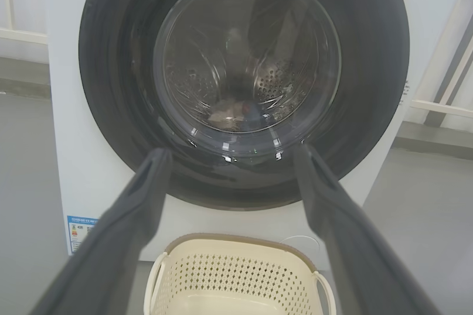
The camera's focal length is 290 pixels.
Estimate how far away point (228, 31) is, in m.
0.439
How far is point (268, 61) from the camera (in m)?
0.467
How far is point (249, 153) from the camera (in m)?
0.520
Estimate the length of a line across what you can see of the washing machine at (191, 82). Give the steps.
Actual size ≈ 60.5 cm
Edge pixels: (51, 82), (418, 82)
Size in the image = 418 − 51 = 367 px
